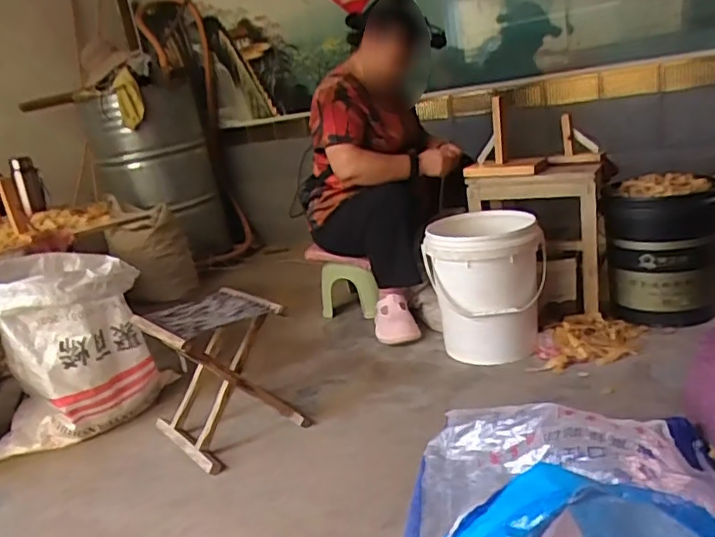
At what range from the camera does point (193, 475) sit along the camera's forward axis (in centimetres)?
123.5

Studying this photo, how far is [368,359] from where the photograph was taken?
66.80 inches

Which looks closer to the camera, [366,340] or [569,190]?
[569,190]

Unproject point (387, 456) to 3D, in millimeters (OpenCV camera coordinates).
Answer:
(61, 379, 1204)

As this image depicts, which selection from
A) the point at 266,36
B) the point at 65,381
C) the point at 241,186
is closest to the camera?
the point at 65,381

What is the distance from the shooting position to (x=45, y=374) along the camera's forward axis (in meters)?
1.386

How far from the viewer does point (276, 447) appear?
1.283 metres

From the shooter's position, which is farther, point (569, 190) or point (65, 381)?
point (569, 190)

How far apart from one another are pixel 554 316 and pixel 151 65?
1.949 meters

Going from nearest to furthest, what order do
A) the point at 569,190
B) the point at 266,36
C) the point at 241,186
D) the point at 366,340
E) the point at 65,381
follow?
the point at 65,381 < the point at 569,190 < the point at 366,340 < the point at 266,36 < the point at 241,186

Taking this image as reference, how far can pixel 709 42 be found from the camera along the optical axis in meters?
2.185

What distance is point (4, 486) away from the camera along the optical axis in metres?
1.315

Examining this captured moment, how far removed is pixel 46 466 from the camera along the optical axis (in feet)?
4.526

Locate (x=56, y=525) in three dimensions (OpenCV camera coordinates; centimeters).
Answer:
(-59.4, 50.7, 117.3)

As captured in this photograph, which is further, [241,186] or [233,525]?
[241,186]

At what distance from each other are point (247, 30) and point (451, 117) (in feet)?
3.298

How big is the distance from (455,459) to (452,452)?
1.7 centimetres

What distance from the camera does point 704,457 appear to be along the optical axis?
40.92 inches

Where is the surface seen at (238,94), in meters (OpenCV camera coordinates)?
(-0.563, -0.821, 2.813)

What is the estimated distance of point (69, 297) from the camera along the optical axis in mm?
1363

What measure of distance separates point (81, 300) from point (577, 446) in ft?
3.639

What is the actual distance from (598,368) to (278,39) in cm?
187.0

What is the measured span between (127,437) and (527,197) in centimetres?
118.6
